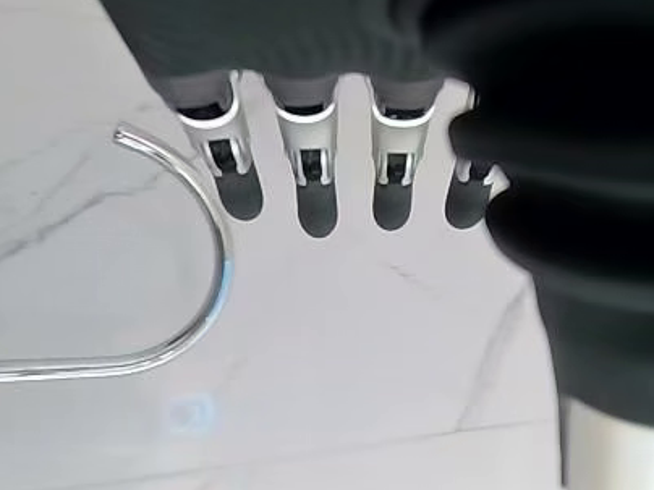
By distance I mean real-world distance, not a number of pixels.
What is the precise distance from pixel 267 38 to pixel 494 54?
39 mm

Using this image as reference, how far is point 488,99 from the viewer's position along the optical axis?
6.6 centimetres

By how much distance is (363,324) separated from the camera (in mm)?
674

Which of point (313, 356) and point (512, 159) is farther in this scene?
point (313, 356)

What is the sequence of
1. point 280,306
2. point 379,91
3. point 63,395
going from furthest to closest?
point 280,306 → point 63,395 → point 379,91

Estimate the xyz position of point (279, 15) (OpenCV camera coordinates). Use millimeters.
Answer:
(-6, -33, 81)

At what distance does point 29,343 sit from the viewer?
538 millimetres

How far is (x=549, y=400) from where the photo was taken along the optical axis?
79.3cm

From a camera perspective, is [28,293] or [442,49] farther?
[28,293]

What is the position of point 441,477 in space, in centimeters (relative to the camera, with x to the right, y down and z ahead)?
(16.7, 34.4, 68.3)

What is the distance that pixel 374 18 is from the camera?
7.4 centimetres

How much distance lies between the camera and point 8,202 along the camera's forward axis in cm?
55.7

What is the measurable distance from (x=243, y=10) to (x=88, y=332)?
552 mm

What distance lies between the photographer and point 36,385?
533mm

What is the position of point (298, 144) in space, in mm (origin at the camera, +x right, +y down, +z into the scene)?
(-7, -26, 140)

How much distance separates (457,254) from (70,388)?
0.533m

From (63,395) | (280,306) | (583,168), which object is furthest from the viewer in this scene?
(280,306)

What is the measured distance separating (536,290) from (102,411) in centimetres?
58.2

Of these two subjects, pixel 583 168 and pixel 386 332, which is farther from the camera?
pixel 386 332

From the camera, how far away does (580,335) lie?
0.062 meters

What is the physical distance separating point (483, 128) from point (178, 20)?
0.051 metres

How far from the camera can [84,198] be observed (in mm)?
586

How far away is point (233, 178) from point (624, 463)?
0.428ft
